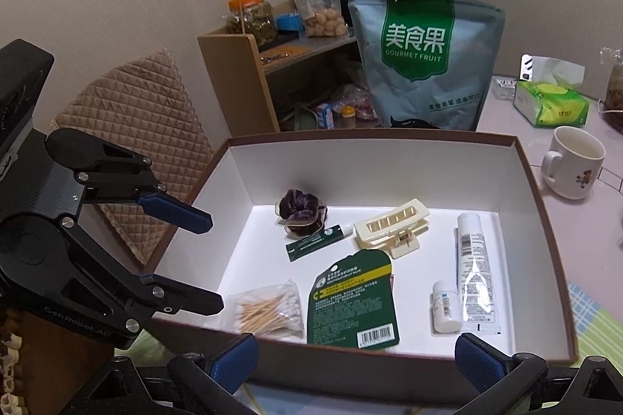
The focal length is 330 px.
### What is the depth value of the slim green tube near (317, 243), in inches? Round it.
15

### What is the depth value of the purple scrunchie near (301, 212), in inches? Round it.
15

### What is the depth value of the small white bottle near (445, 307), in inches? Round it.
12

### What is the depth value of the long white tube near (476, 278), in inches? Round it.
13

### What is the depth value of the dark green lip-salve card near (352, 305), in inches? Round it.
12

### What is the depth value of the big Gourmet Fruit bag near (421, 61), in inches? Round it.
12

